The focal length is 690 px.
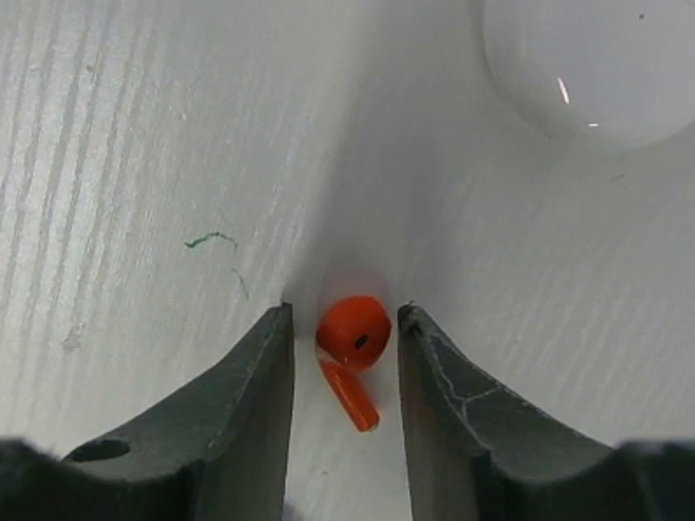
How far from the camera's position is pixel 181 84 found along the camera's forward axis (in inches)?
5.35

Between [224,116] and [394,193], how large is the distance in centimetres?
3.8

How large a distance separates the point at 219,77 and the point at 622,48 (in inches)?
3.01

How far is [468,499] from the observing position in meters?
0.062

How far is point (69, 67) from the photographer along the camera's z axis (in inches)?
5.27

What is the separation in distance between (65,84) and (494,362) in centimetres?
11.0

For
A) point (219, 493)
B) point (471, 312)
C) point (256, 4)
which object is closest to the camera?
point (219, 493)

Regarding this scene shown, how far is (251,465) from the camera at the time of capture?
7.9 centimetres

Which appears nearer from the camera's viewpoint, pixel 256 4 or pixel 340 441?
pixel 256 4

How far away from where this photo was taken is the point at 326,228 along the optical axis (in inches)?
5.76

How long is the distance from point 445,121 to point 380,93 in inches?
0.58

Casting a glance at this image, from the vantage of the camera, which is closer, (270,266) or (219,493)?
(219,493)

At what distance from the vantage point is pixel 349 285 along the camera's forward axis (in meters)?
0.150

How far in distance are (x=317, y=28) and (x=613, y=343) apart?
0.318 ft

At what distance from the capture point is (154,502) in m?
0.045

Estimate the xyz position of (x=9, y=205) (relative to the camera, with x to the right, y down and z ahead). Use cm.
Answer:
(-7.0, -1.1, 14.1)

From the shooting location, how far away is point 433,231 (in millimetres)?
148

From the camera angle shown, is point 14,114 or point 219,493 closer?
point 219,493

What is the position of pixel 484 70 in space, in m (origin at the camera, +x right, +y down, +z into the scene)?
(0.028, -0.039, 0.138)

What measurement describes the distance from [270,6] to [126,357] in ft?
0.268

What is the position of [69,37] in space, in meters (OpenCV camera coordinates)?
(-0.054, -0.044, 0.132)

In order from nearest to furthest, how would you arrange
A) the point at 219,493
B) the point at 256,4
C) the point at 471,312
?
1. the point at 219,493
2. the point at 256,4
3. the point at 471,312

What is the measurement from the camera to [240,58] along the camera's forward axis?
135mm
